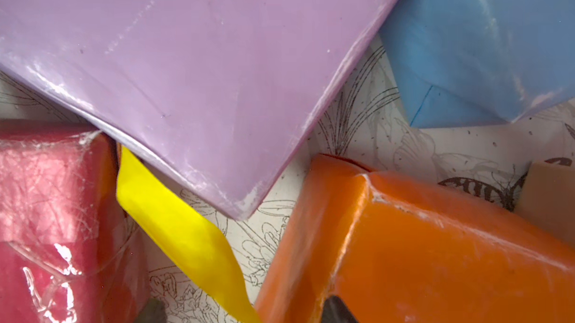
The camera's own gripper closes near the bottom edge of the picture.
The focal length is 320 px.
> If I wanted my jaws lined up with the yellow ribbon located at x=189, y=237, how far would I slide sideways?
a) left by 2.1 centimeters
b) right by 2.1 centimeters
a) left by 2.1 centimeters
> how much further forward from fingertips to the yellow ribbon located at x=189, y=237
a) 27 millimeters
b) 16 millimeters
a) 27 millimeters
